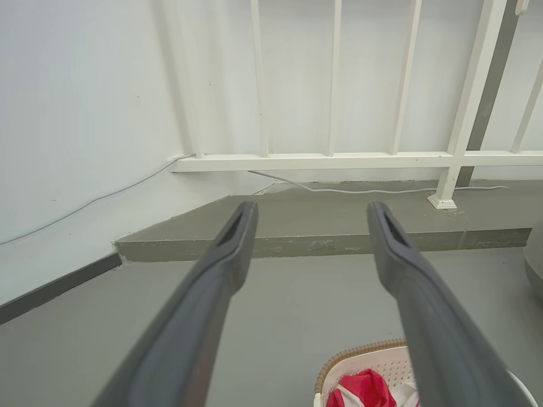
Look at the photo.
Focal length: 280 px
[request] At what distance from the camera does the surface at column 427, row 293 appear?
[reply] 66 mm
[request] Depth of the surface at column 125, row 132 from the viewer?
[reply] 715 mm
[request] At what distance from the camera does the surface at column 53, row 131 appear?
[reply] 623 mm
[request] How far away from the viewer does the surface at column 8, row 323 sit?
[reply] 692 mm
[request] Say whether the surface at column 514, row 39 is located less than 580 mm from the camera that shot this. (yes/no)
[reply] No
